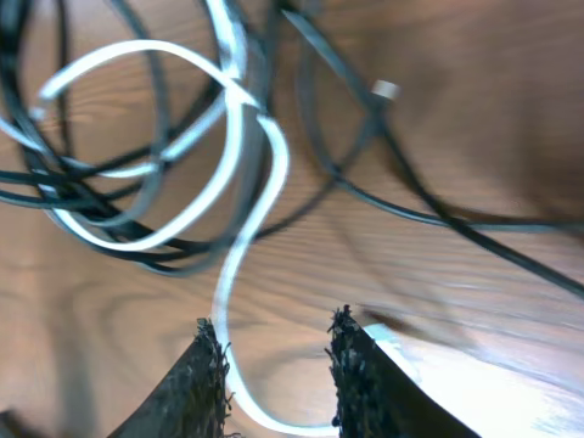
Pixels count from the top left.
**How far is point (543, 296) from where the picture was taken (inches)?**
Approximately 6.8 inches

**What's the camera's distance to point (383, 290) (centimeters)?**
Approximately 21.4 centimeters

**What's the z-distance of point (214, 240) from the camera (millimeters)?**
Approximately 297 millimeters

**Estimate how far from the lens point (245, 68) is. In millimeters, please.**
Approximately 297 millimeters

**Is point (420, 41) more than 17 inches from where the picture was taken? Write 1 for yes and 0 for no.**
0

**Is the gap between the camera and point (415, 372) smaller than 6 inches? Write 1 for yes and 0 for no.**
0

